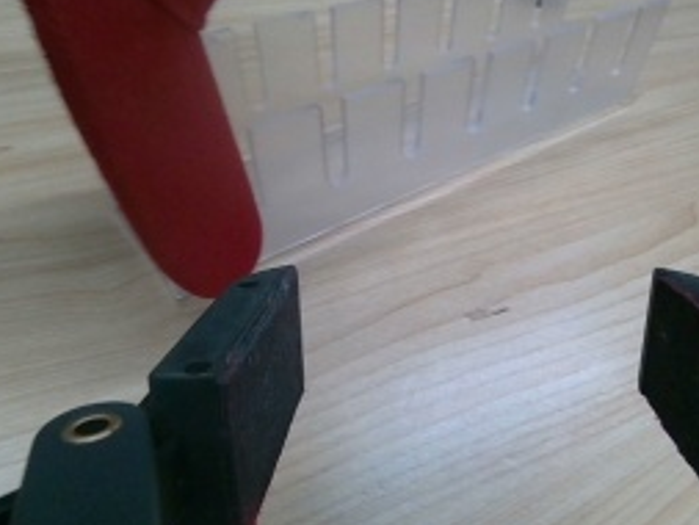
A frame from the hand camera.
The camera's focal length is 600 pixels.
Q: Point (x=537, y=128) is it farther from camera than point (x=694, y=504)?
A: Yes.
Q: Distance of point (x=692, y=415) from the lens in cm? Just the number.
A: 8.4
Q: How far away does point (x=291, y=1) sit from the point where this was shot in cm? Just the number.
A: 49.9
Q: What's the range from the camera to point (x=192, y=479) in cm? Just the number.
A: 7.4
